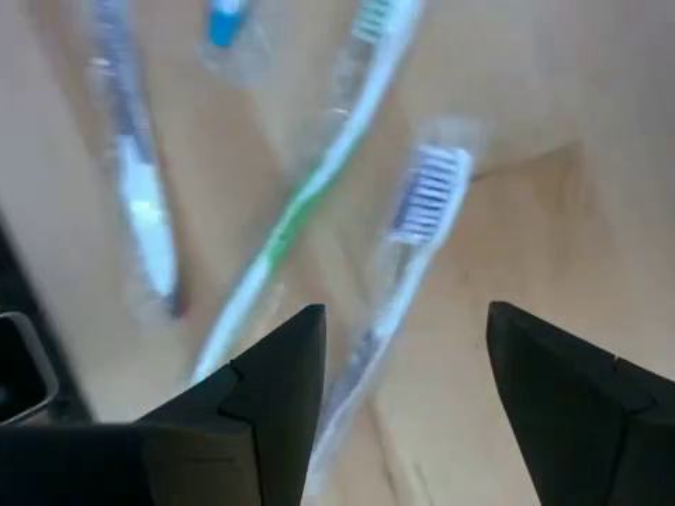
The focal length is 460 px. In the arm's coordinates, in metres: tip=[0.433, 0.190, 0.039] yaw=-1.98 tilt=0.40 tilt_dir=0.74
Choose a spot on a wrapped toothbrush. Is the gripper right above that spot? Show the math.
Wrapped toothbrush: pixel (395, 267)
Where the gripper would land: (451, 282)
Error right in the picture ≈ -0.018 m
Error up in the picture ≈ 0.004 m
Picture right, in the arm's axes = (cos(yaw), sin(yaw)) = (cos(-1.98), sin(-1.98)) = (-0.398, -0.917)
Picture up, in the arm's axes = (-sin(yaw), cos(yaw)) = (0.917, -0.398)
Move = error right × picture right + error up × picture up = -0.018 × (-0.398, -0.917) + 0.004 × (0.917, -0.398) = (0.011, 0.015) m
New position = tip + move = (0.433, 0.190) + (0.011, 0.015) = (0.444, 0.205) m
Distance to move = √(0.011² + 0.015²) = 0.019 m
Lined up (within 0.02 m)? 0.019 < 0.02, so yes
